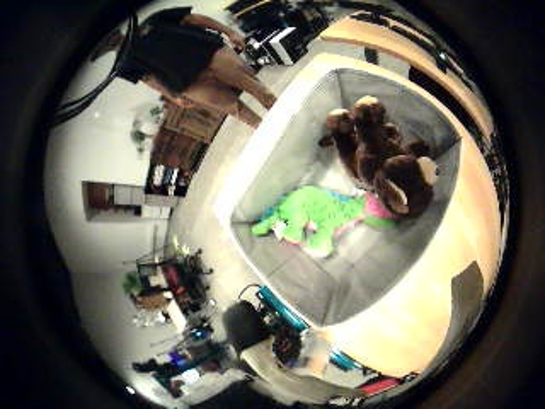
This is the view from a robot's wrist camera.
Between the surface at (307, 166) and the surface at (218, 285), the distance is 214 centimetres.
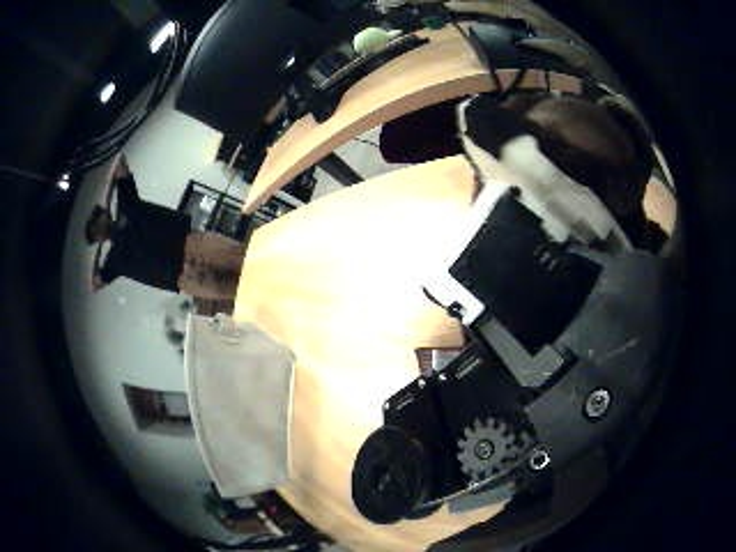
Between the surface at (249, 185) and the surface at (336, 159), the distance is 248 centimetres.
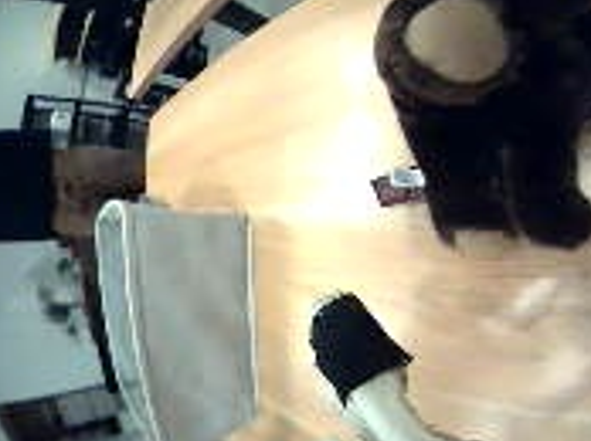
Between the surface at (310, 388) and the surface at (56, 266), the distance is 258 centimetres.
